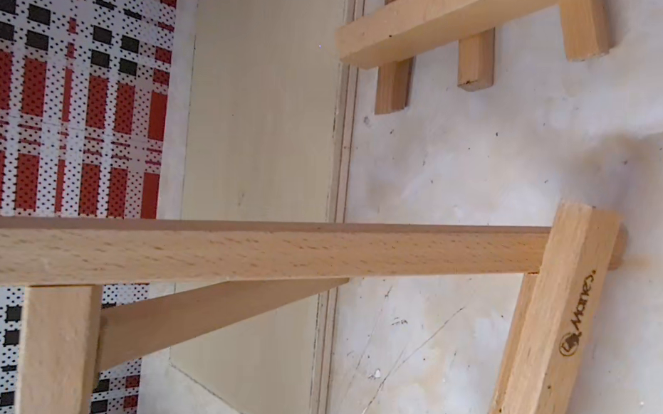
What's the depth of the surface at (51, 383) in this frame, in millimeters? 180 millimeters
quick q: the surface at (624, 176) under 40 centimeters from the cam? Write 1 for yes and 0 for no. 1
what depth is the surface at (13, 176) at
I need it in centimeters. 74.8 centimeters
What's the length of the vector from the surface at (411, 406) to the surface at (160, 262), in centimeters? 21.9 centimeters
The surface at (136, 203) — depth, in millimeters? 832 millimeters
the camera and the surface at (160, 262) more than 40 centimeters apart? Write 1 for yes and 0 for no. 0
